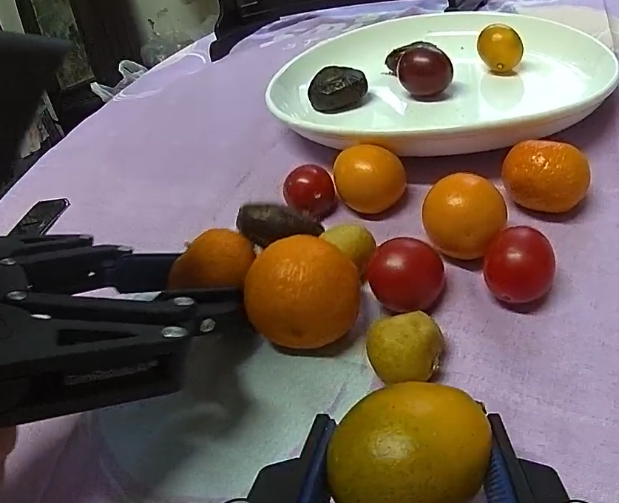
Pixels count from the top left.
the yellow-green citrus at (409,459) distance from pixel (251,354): 11.6 centimetres
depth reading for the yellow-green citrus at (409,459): 8.5 centimetres
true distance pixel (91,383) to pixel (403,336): 10.0 centimetres
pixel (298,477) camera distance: 8.5 centimetres
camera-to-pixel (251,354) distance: 19.2 centimetres
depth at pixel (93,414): 19.7 centimetres
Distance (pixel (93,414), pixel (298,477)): 15.7 centimetres
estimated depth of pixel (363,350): 17.6 centimetres
